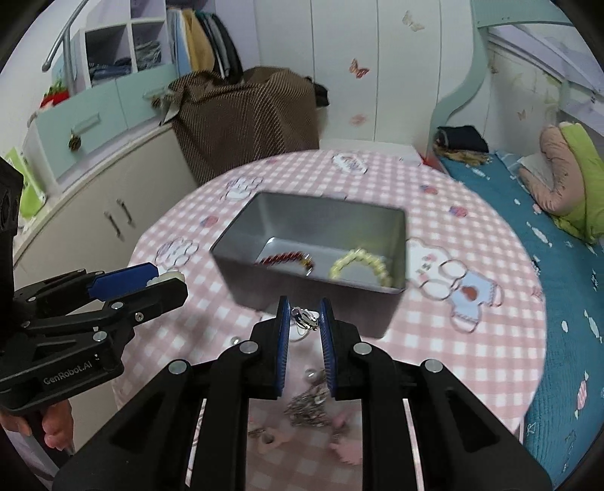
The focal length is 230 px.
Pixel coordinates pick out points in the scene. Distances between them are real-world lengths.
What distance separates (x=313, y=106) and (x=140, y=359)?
46.04 inches

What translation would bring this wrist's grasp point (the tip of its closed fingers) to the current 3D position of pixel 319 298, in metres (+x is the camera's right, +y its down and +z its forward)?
(0.011, 0.000, 0.028)

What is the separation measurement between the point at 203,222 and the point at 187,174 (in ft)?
2.637

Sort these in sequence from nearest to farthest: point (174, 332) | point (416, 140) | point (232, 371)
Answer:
1. point (232, 371)
2. point (174, 332)
3. point (416, 140)

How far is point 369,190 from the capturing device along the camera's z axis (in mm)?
339

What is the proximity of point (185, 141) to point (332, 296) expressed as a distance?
1.014 metres

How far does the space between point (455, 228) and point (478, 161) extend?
1.202 meters

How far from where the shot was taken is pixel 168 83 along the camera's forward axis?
0.747m

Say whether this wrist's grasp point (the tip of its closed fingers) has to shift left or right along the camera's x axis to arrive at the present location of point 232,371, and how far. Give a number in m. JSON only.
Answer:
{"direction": "left", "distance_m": 0.024}

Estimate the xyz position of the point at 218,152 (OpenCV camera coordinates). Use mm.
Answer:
(-346, -386, 871)

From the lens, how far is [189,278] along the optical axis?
0.238 meters

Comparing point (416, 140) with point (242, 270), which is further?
point (416, 140)

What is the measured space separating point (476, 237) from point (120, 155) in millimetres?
967

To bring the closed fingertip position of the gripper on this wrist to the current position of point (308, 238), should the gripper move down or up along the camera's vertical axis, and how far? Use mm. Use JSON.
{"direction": "up", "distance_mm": 45}

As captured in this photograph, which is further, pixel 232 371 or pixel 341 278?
pixel 341 278

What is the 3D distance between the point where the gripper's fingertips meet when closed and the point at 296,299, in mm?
39

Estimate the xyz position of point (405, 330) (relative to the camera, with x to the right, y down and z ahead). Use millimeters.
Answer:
(88, 72, 176)

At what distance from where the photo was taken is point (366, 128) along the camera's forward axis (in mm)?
1342

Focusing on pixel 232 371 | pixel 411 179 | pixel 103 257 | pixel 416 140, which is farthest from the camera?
pixel 416 140

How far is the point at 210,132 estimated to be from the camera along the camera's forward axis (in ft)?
2.654

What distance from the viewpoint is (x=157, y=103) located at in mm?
717

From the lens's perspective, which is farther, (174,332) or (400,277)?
(174,332)

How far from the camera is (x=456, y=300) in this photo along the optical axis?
18.7 cm

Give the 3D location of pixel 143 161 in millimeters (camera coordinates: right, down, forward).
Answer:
(-593, -315, 683)

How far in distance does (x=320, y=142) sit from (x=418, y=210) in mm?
1260

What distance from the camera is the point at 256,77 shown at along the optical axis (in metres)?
1.028

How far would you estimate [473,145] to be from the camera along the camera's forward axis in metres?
0.971
